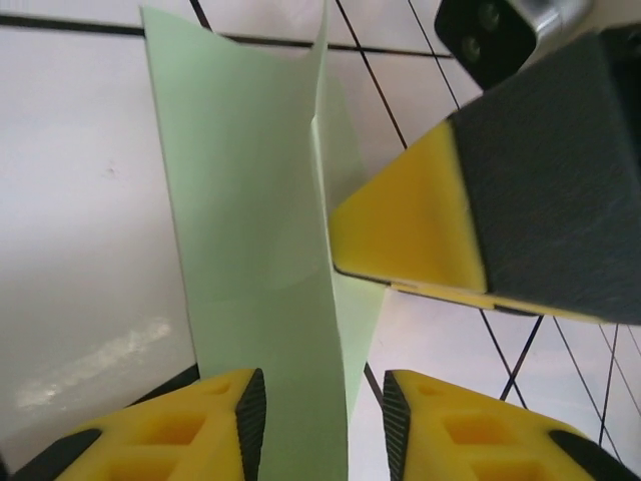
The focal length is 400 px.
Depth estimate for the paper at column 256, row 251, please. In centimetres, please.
It's roughly 12.7 cm from the lens.
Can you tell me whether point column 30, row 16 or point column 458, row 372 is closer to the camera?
Should be point column 30, row 16.
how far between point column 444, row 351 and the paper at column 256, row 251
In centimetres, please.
About 10.7 cm, straight-line.
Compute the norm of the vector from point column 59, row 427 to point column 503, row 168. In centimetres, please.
Close to 10.3 cm.
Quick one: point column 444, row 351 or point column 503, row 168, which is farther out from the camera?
It would be point column 444, row 351.
